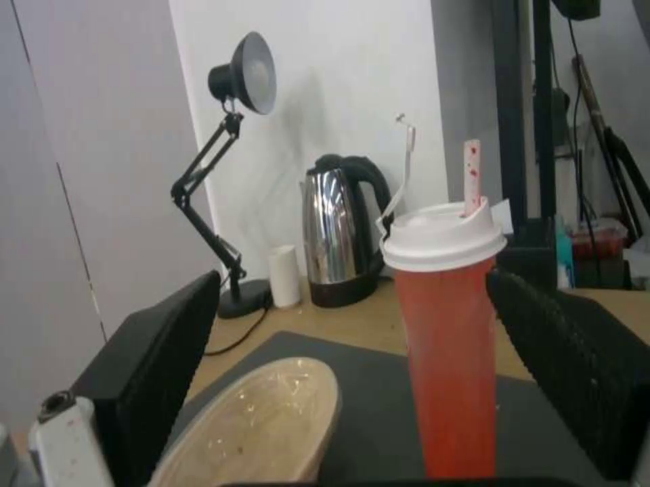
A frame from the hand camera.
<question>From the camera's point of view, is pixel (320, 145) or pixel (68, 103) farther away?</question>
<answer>pixel (68, 103)</answer>
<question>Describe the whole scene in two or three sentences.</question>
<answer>A gripper with two dark fingers is over a wooden table with a dark mat on it. A glossy cream dish and a tall red container with a white lid and a straw are near the gripper. Behind them are a black desk lamp, a small white cylinder and a shiny metal kettle, in front of pale walls.</answer>
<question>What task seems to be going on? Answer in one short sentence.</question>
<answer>The gripper seems to be reaching toward the items on the mat, perhaps to pick one up.</answer>
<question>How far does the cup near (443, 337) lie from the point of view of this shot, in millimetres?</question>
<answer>235</answer>
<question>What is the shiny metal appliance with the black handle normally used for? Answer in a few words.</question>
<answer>Boiling water.</answer>
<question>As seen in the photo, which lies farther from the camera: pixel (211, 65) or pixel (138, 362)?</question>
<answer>pixel (211, 65)</answer>
